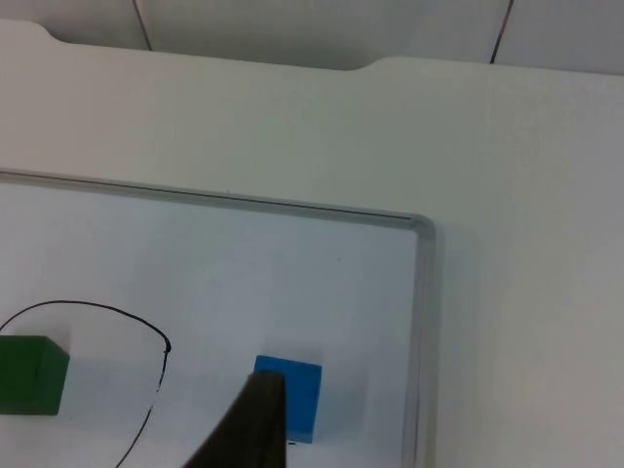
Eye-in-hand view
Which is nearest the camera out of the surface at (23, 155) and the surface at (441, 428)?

surface at (441, 428)

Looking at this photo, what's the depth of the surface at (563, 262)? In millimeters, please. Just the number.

531

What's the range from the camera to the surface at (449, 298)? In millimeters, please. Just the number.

517

